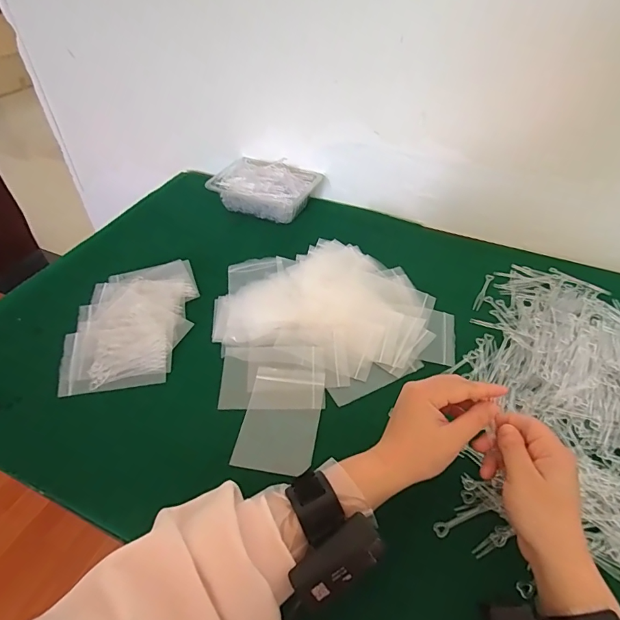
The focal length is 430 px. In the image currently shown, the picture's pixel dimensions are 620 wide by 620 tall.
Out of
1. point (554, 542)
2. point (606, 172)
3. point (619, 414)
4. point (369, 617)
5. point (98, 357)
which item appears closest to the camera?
point (554, 542)

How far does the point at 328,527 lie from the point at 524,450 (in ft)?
0.577

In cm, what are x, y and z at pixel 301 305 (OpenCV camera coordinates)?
(-1.2, -0.6, 56.6)

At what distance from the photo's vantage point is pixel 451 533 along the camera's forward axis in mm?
389

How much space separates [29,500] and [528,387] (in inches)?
47.39

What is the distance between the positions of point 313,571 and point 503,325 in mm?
394

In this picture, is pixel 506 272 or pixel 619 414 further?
pixel 506 272

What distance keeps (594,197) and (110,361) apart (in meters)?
0.674

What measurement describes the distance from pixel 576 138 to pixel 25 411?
2.518 feet

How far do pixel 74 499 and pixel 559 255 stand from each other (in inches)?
28.23

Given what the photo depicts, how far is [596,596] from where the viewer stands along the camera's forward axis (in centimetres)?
29.3

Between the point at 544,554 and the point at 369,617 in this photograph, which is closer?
the point at 544,554

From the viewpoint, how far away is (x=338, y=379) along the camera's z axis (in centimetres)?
50.4

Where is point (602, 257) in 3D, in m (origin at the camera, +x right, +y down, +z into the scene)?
(0.422, -0.075, 0.618)

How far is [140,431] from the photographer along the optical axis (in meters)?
0.512

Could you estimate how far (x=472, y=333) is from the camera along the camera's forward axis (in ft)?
1.835

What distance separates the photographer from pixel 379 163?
0.702 metres

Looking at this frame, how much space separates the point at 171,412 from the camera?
53.0 centimetres

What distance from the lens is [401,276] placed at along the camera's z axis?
0.612 metres

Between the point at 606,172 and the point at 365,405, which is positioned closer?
the point at 365,405

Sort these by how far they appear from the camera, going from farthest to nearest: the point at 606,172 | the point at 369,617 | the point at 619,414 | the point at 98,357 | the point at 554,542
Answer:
the point at 606,172 > the point at 98,357 > the point at 619,414 > the point at 369,617 > the point at 554,542

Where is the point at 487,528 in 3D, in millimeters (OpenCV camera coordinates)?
(160, 197, 388)

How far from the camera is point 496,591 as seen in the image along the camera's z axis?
0.359 m
